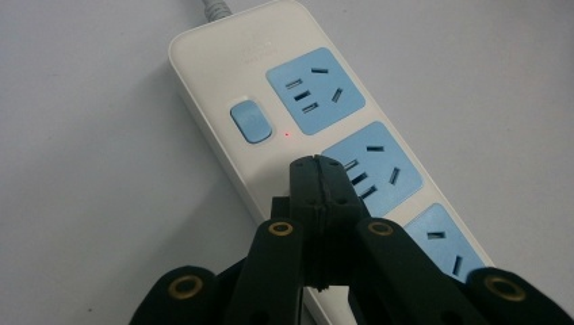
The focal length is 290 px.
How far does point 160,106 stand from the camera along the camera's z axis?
14.2 cm

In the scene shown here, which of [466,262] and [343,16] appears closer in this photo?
[466,262]

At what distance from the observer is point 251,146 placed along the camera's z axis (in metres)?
0.12

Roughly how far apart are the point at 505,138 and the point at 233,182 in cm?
16.5

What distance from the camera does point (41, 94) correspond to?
0.13 metres

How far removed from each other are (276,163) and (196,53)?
0.193ft

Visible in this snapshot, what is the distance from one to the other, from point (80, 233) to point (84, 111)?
0.06 m

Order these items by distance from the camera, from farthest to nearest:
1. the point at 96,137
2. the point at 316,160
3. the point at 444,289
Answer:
the point at 96,137 → the point at 316,160 → the point at 444,289

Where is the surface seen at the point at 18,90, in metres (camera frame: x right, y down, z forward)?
(-0.122, -0.033, 0.132)

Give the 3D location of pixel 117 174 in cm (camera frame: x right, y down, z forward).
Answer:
(-7.5, 0.5, 12.9)

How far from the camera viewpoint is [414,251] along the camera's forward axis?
0.199 ft

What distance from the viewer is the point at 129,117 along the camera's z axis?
0.451 feet

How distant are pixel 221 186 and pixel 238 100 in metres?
0.04

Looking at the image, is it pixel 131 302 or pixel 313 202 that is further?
pixel 131 302

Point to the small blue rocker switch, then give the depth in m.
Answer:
(249, 122), 0.119 m

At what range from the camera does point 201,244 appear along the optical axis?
0.13 meters

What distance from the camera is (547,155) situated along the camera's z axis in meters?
0.18

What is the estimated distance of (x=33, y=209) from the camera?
12.0cm
